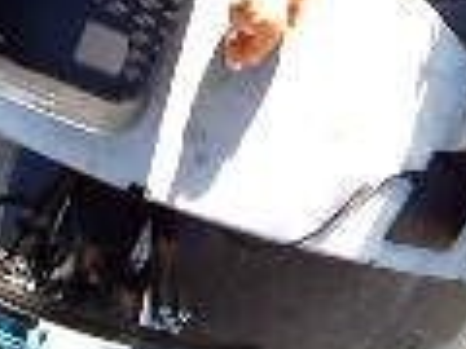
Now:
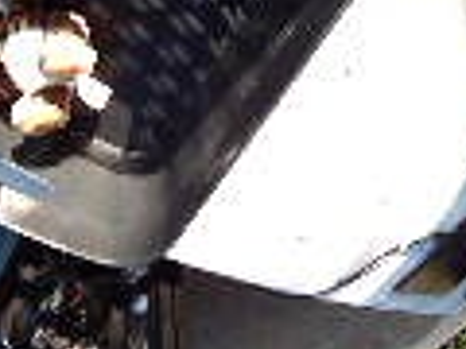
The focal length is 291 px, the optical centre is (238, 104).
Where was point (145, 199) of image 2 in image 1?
[131, 112]
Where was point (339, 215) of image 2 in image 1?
[299, 150]
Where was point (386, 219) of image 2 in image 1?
[346, 155]
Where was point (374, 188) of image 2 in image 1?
[324, 123]
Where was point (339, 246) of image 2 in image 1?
[309, 184]
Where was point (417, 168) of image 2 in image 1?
[360, 104]
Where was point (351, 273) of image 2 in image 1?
[330, 214]
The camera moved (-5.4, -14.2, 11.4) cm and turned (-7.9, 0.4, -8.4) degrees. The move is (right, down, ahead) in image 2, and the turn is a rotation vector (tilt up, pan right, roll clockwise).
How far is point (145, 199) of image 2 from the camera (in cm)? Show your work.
Match in image 1: (131, 112)
Lens distortion: too large to triangulate
Depth ≈ 24.1 cm
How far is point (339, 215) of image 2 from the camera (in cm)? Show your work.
Match in image 1: (299, 150)
Lens distortion: too large to triangulate
Depth ≈ 41.4 cm
